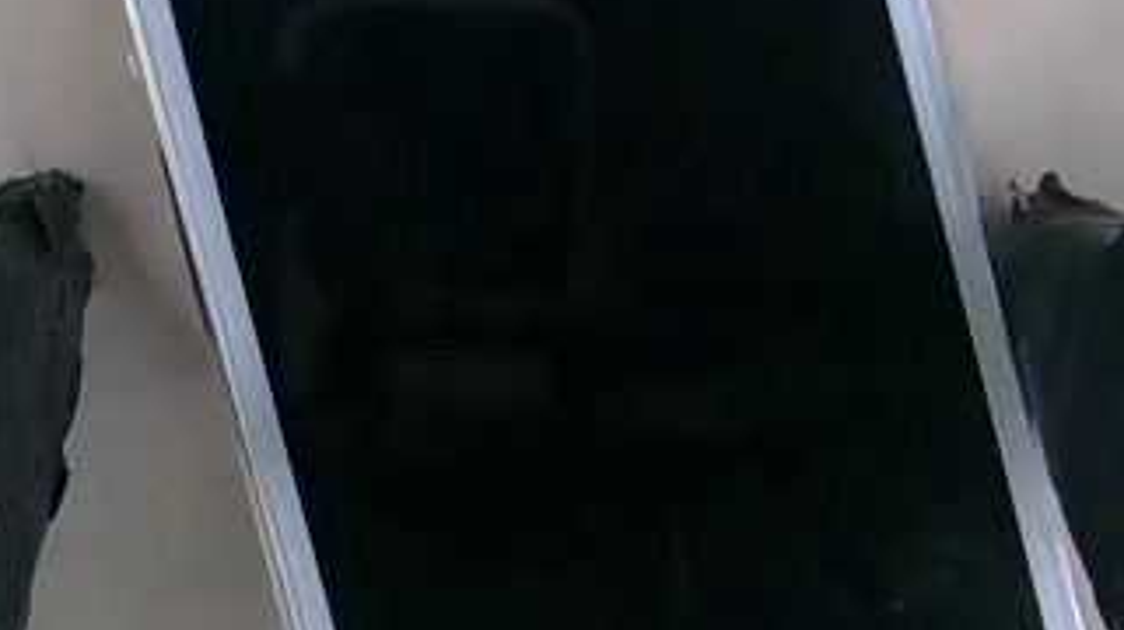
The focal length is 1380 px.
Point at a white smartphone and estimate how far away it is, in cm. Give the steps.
Location: (547, 253)
Edges: (213, 322), (955, 129)
Apparent span = sqrt((955 - 213)**2 + (322 - 129)**2) = 767 px
Physical span ~ 5.2 cm
Distance from the camera = focal length * physical span / apparent span = 1380 * 5.2 / 767 = 9.4 cm
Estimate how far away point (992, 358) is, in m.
0.094
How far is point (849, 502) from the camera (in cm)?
9.4
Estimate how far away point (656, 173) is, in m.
0.094
